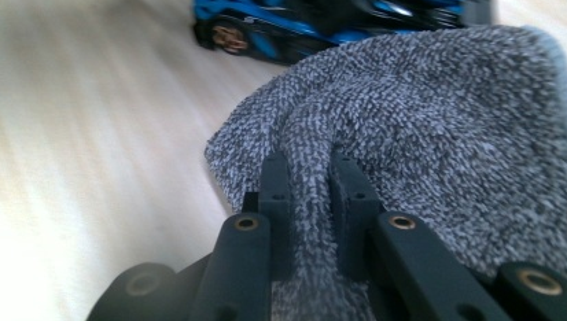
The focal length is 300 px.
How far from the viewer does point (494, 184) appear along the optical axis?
9.5 centimetres

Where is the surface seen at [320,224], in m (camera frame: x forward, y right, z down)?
(0.085, 0.011, 0.018)

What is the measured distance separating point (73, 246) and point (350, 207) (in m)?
0.116

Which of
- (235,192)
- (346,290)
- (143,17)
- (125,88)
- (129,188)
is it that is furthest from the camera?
(143,17)

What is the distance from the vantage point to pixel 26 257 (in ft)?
0.391

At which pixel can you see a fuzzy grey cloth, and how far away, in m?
(434, 132), 0.101 m

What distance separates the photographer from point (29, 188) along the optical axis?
0.430 feet

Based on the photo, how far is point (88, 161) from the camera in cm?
13.7

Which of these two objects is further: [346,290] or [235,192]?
[235,192]

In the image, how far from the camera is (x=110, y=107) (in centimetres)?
14.9

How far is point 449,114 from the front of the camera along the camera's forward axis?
10.5 cm

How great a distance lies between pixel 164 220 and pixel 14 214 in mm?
65

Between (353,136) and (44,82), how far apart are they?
16.2 centimetres

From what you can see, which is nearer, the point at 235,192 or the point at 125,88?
the point at 235,192

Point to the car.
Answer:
(298, 21)

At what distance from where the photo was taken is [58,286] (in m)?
0.115

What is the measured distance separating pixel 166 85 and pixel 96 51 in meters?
0.049

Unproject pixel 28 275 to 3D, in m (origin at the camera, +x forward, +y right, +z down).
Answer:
(0.116, -0.101, 0.046)

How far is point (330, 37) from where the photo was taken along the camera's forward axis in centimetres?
14.4
